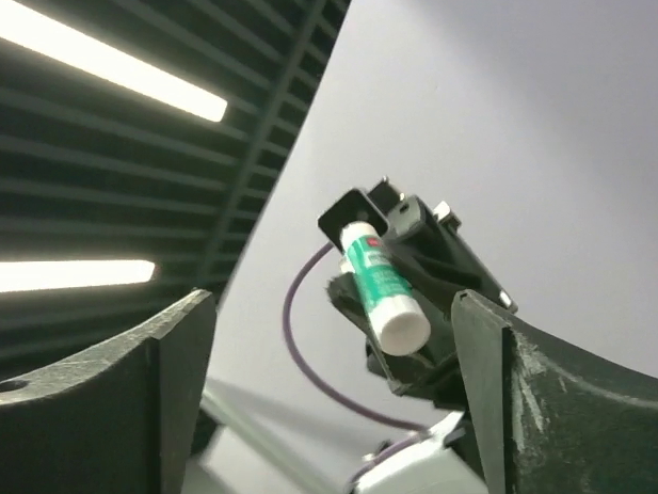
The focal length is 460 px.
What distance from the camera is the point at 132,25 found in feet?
7.906

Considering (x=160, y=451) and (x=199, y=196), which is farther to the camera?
(x=199, y=196)

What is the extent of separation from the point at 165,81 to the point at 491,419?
111.62 inches

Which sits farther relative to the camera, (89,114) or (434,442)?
(89,114)

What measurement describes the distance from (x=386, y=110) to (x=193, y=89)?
2.219 meters

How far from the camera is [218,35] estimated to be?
9.011 feet

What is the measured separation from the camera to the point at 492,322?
115 millimetres

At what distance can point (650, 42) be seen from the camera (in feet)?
2.087

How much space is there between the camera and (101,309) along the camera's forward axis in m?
2.653

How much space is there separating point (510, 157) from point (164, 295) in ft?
8.594

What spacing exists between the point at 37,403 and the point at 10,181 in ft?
8.242

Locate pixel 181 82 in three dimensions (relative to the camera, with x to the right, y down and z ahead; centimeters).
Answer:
(-84.0, -93.9, 266.5)

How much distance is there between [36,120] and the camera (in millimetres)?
2132

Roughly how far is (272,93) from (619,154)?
276.0 centimetres

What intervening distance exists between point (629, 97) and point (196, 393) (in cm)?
74.5

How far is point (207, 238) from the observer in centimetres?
310.4

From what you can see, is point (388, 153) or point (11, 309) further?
point (11, 309)

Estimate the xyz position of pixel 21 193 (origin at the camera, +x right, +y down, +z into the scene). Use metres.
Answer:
(-1.432, -0.248, 2.174)

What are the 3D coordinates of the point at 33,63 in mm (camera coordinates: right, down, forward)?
(-1313, -816, 2074)

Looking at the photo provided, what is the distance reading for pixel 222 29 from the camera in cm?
275.4

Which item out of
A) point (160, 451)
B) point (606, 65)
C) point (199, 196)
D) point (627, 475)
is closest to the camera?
point (627, 475)

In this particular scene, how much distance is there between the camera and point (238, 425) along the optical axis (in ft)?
3.133

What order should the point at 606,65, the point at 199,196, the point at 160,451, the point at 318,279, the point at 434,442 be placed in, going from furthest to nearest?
1. the point at 199,196
2. the point at 318,279
3. the point at 606,65
4. the point at 434,442
5. the point at 160,451
